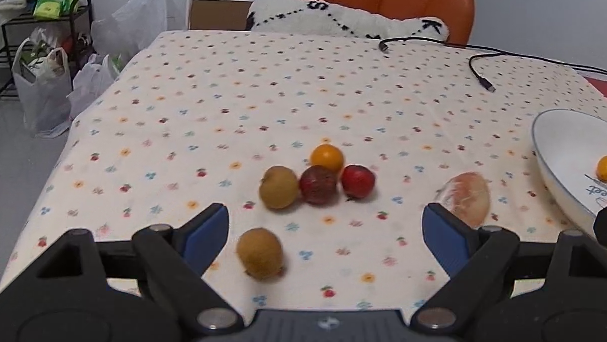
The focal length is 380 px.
From the viewpoint of someone looking back toward the camera, is the black rack at pixel column 84, row 53 on their left or right?
right
In normalised coordinates running from -1 at the left edge to +1 at the right edge, is the black rack at pixel column 84, row 53's horizontal coordinate positive or negative?
negative
